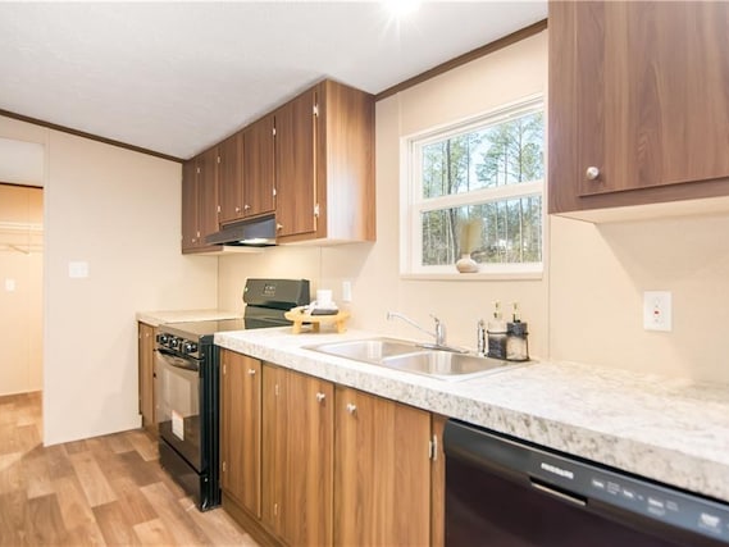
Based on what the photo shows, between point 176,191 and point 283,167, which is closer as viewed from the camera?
point 283,167

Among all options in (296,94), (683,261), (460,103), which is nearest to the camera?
(683,261)

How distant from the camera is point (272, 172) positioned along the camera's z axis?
2637mm

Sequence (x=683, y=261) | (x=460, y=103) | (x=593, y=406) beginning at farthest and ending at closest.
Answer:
(x=460, y=103) > (x=683, y=261) > (x=593, y=406)

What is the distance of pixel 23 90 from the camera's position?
2.65 metres

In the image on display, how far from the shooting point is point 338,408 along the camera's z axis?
1553 mm

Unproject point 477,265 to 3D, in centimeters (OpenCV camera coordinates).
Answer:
(51, -3, 193)

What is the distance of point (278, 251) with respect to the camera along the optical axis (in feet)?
10.7

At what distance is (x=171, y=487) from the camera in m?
2.61

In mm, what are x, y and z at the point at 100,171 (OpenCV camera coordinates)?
(-2100, -817, 3497)

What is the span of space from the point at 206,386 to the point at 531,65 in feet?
7.15

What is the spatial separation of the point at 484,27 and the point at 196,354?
6.93 feet

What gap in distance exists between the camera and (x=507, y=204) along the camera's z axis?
1892mm

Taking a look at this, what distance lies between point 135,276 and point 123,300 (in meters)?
0.22

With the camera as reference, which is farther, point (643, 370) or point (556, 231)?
point (556, 231)

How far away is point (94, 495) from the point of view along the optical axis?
2528 millimetres

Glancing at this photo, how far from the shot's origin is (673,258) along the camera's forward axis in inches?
51.7

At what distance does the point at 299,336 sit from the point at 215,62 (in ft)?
4.67

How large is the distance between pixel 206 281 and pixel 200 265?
159 millimetres

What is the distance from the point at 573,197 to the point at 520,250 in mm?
670

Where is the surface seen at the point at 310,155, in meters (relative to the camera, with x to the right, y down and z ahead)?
(-0.28, -0.63, 2.30)

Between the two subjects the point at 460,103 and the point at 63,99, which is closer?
the point at 460,103

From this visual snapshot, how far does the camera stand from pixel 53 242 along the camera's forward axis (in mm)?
3289
